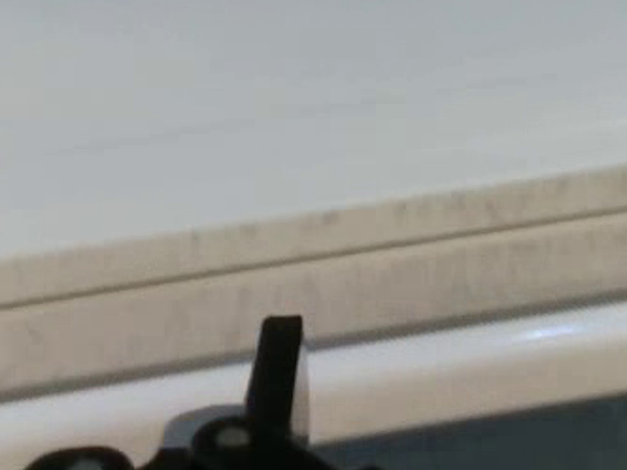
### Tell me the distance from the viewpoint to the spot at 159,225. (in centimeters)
~33.5 centimeters

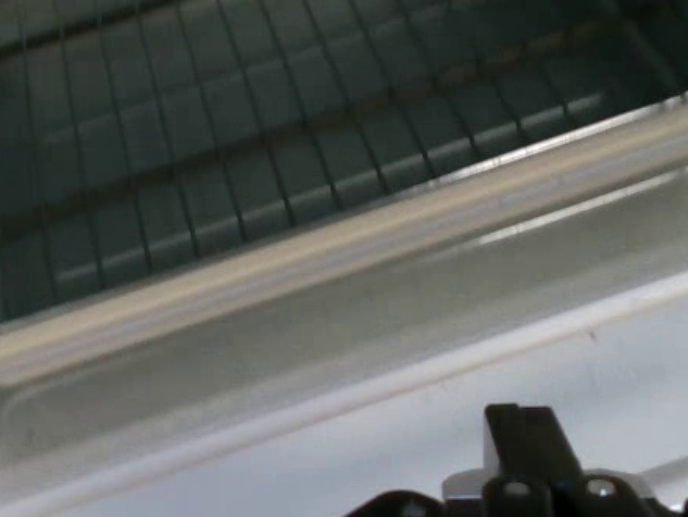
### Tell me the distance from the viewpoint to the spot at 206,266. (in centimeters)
~44.5 centimeters

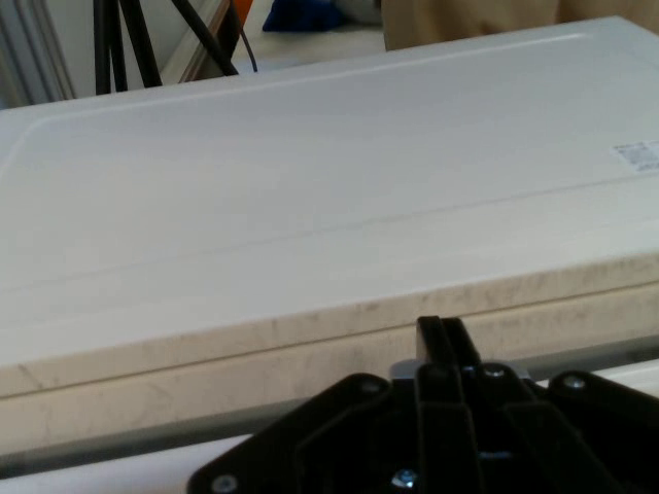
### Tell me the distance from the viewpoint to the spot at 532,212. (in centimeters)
~29.0 centimeters

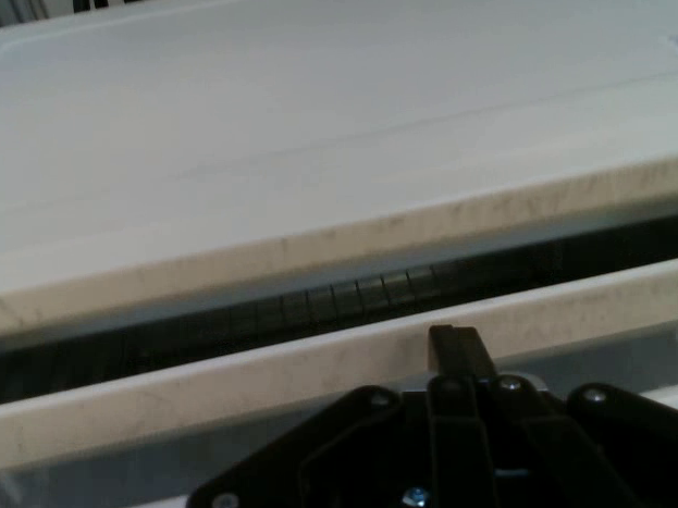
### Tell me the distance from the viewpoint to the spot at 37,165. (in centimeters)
~28.8 centimeters

